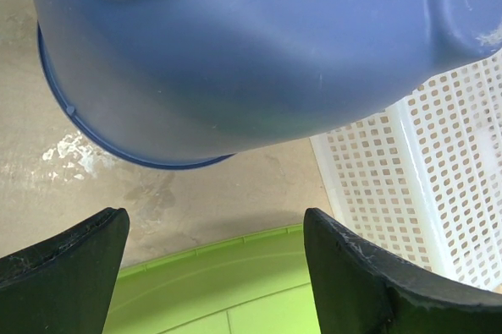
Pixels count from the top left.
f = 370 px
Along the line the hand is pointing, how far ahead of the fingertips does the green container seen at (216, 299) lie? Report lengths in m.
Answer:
0.027
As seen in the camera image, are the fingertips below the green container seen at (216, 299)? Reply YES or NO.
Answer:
NO.
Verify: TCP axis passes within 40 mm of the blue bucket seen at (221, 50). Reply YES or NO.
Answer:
NO.
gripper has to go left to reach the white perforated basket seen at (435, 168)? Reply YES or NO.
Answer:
NO.
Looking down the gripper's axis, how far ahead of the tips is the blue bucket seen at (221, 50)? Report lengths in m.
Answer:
0.013
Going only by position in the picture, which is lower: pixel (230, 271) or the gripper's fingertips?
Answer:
Pixel (230, 271).
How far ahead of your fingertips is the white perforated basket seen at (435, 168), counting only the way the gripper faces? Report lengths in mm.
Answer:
138
